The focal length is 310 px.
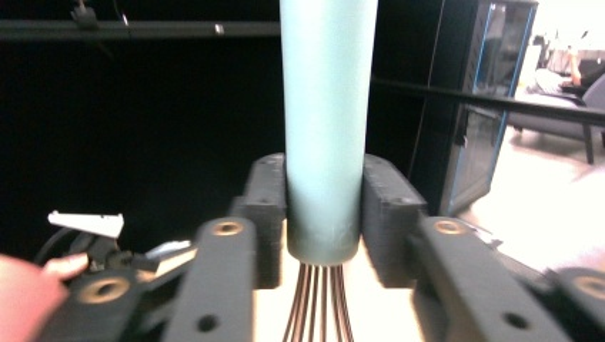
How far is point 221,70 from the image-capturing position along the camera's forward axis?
1108mm

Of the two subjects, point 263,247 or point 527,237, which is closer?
point 263,247

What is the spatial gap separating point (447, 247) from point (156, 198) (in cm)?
125.7

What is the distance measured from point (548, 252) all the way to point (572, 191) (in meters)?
0.838

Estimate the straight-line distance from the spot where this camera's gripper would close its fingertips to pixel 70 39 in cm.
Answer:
98.9

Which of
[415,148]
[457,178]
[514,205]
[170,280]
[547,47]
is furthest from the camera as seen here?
[547,47]

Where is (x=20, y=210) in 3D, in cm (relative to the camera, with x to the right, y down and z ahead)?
(-86.1, 12.1, 94.4)

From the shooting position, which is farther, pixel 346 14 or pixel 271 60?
pixel 271 60

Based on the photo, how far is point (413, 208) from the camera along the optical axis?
0.075 meters

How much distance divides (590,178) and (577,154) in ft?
1.720

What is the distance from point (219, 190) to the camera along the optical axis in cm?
127.7

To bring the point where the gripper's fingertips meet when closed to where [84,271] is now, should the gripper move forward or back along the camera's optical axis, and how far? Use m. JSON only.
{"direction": "forward", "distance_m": 0.251}

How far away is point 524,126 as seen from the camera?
8.534 feet

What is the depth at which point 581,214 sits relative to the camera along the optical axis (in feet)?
5.847

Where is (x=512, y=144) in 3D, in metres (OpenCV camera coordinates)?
(1.975, -0.244, 2.877)

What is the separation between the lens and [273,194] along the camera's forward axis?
0.266ft

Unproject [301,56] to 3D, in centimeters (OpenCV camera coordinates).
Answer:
(0.0, -2.9, 7.7)

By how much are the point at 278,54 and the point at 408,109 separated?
0.596 meters

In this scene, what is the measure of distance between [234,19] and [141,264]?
887 mm

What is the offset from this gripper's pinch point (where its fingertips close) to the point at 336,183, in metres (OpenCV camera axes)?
(0.001, -0.003, -0.027)

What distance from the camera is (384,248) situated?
79mm

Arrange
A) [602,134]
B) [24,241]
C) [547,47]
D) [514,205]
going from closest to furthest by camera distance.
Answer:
[24,241]
[514,205]
[602,134]
[547,47]

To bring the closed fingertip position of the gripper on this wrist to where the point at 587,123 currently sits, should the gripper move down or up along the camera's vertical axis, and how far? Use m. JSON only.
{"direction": "up", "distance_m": 0.134}

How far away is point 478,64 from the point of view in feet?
4.354

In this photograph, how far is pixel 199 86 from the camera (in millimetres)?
1092

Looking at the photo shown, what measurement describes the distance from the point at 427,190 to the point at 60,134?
4.913ft
